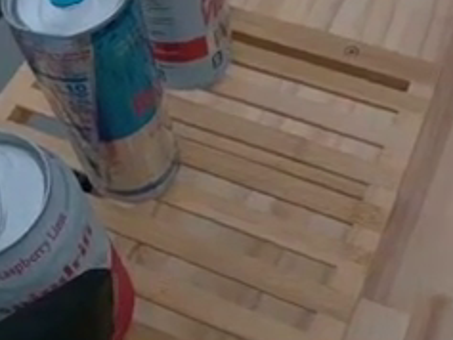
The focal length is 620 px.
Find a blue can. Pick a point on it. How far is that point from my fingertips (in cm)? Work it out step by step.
Where the fingertips would meet: at (305, 306), depth ~ 11.0 cm
Blue can: at (73, 12), depth ~ 23.5 cm
Forward = object depth - fingertip depth = 23.5 - 11.0 = 12.5 cm
Right of the fingertips ~ -7.7 cm
Down from the fingertips ~ -9.0 cm
Distance = sqrt(forward**2 + right**2 + down**2) = sqrt(12.5**2 + (-7.7)**2 + (-9.0)**2) = 17.2 cm
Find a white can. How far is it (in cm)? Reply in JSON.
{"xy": [4, 233], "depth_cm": 20.5}
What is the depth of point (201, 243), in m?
0.324
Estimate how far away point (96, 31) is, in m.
0.232
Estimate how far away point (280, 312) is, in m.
0.310
